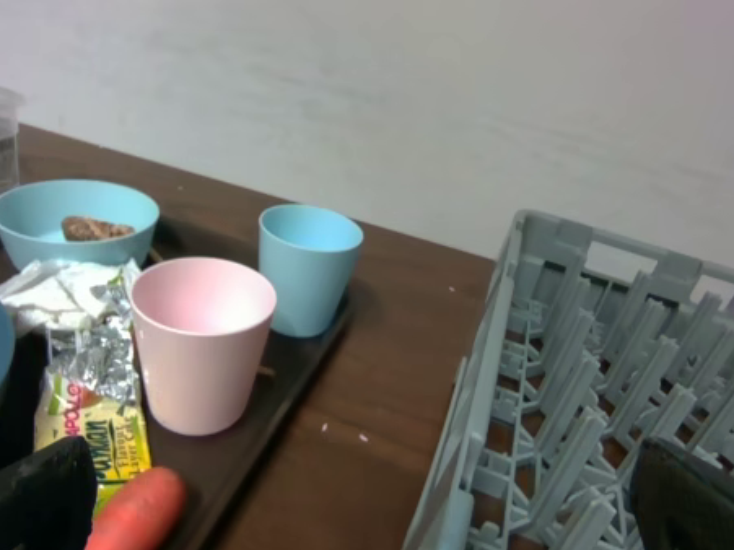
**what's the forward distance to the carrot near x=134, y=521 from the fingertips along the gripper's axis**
94 millimeters

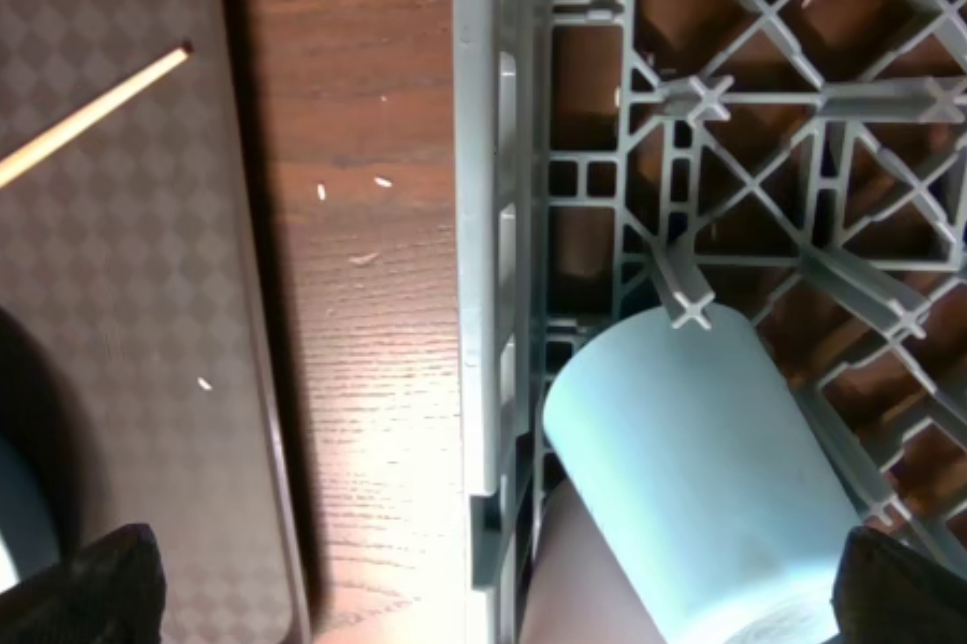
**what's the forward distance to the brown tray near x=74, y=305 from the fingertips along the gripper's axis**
207 millimeters

